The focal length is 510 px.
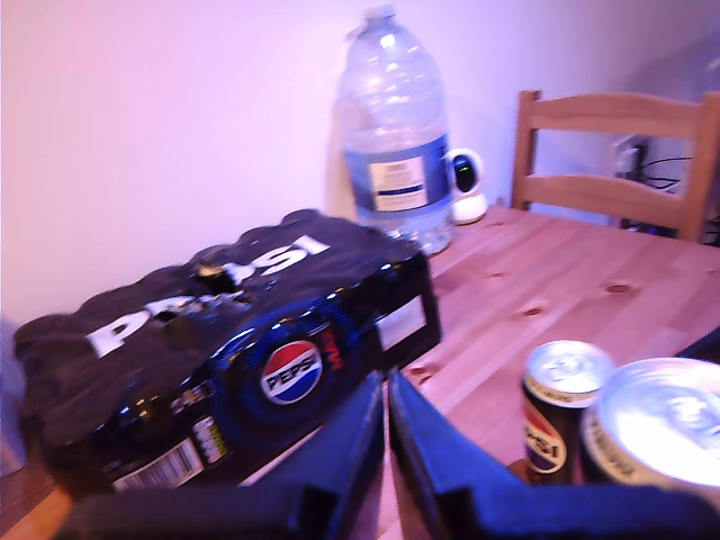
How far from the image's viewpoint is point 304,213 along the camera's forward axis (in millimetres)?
699

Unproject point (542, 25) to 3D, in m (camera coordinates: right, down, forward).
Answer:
(0.337, -0.483, 0.984)

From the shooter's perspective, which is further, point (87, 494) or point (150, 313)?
point (150, 313)

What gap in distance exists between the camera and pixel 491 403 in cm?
48.8

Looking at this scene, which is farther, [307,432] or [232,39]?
[232,39]

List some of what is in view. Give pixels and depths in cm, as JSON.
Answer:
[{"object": "lone can", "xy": [563, 410], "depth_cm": 33.2}, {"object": "wooden chair", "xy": [613, 158], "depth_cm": 133.5}]

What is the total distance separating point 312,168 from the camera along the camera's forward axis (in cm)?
74.1

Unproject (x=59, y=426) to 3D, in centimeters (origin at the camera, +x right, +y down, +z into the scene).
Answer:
(-23.0, 11.2, 38.1)

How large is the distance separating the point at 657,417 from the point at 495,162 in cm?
91.0

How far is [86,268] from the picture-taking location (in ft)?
1.922

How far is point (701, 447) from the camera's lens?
0.477 ft

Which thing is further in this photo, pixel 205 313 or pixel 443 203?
pixel 443 203

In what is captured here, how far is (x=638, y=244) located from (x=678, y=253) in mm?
52

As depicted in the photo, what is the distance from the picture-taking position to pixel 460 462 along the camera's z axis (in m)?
0.085

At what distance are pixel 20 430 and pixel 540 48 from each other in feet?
3.407

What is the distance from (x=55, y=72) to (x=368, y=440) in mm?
573

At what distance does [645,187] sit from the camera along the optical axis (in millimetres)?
784

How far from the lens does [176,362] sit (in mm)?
425
